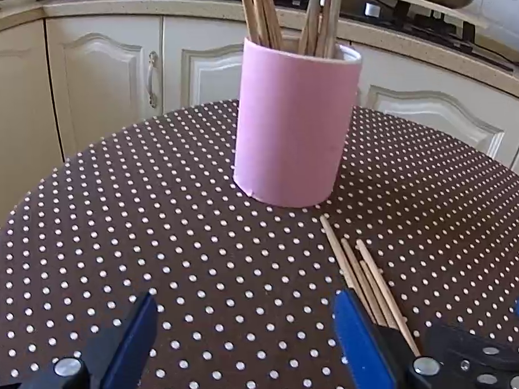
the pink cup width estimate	7.7 centimeters.
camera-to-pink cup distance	20.8 centimeters.
